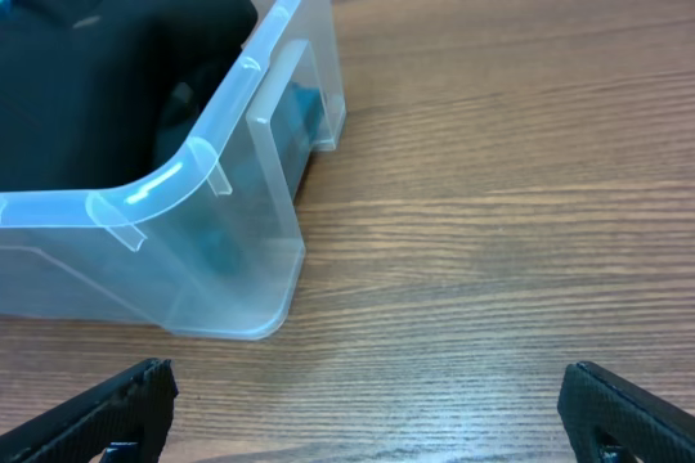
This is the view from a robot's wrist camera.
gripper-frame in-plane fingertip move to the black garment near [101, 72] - 0.153 m to the left, 0.055 m up
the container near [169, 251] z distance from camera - 0.172 m
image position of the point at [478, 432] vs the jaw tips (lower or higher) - lower
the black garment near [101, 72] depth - 0.237 m
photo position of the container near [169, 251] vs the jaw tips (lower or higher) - higher
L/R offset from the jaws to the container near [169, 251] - 0.082 m to the left
